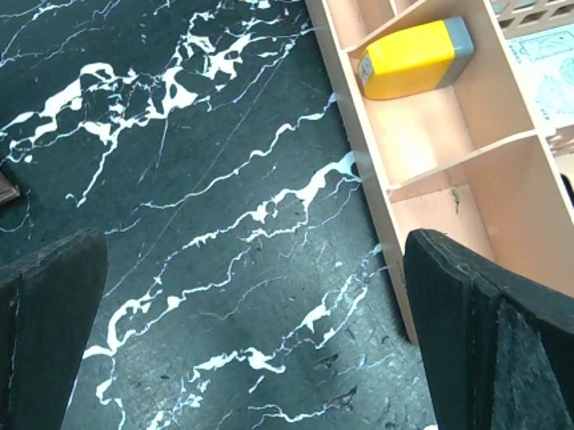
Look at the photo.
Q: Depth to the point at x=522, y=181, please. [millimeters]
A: Close to 245 millimeters.
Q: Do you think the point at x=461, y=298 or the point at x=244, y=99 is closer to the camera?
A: The point at x=461, y=298 is nearer.
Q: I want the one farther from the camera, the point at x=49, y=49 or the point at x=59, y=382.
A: The point at x=49, y=49 is farther.
